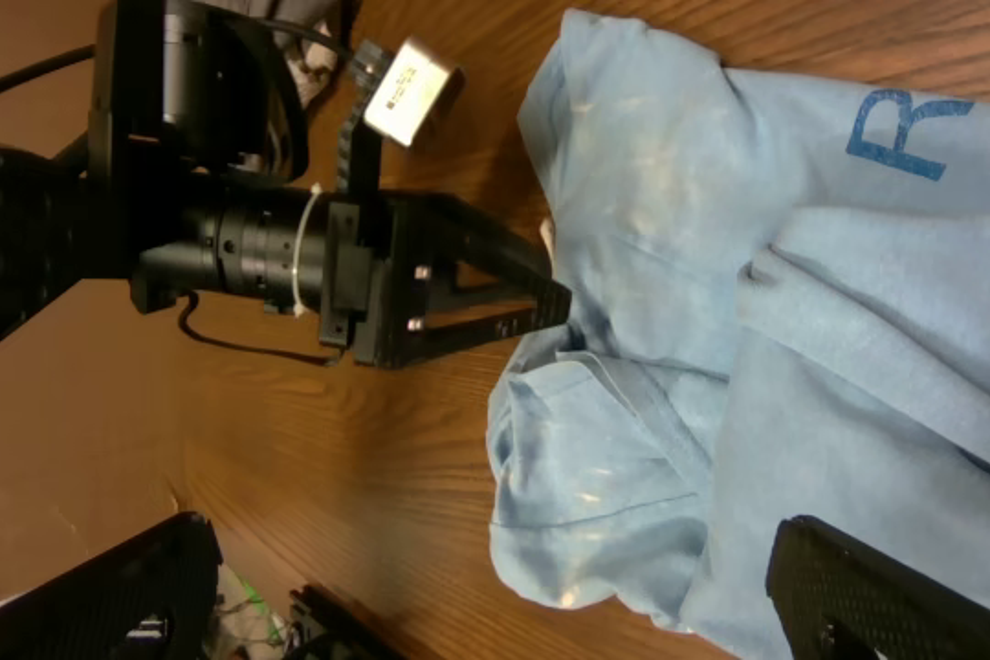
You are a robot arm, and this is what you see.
| the blue cloth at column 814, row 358 offset from fingertips along pointing direction | 10 cm |
| sideways offset of the blue cloth from fingertips | Right by 10 cm |
